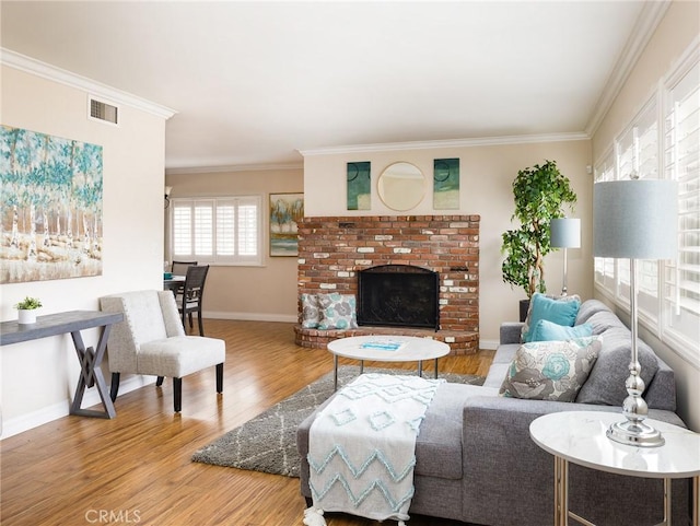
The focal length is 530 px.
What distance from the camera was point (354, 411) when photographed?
260 cm

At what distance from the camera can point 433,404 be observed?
109 inches

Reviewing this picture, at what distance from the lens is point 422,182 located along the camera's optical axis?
21.8 ft

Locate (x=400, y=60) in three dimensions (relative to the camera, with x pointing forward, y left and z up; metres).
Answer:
(3.69, -0.35, 1.41)

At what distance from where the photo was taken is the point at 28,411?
12.0 feet

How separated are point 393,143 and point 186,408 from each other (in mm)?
4045

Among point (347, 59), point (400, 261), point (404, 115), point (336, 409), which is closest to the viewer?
point (336, 409)

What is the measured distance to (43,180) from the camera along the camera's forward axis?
3.79 m

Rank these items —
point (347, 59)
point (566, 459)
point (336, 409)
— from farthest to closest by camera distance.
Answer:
1. point (347, 59)
2. point (336, 409)
3. point (566, 459)

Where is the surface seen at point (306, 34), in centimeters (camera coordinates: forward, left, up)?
(323, 26, 139)

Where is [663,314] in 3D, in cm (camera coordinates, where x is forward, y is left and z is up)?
(273, -162, -27)

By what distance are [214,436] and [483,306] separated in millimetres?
3967

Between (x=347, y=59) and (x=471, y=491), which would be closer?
(x=471, y=491)

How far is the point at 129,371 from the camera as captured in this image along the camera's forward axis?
163 inches

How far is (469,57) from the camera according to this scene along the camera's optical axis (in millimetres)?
3617

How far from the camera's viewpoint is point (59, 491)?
2.71m

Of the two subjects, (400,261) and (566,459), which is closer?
(566,459)

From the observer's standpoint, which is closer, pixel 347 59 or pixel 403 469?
pixel 403 469

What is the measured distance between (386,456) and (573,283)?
4.58 meters

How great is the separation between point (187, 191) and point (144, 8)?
249 inches

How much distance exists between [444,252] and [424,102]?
2.24 m

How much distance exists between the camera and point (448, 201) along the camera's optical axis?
6.57 metres

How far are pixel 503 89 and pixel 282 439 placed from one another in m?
3.22
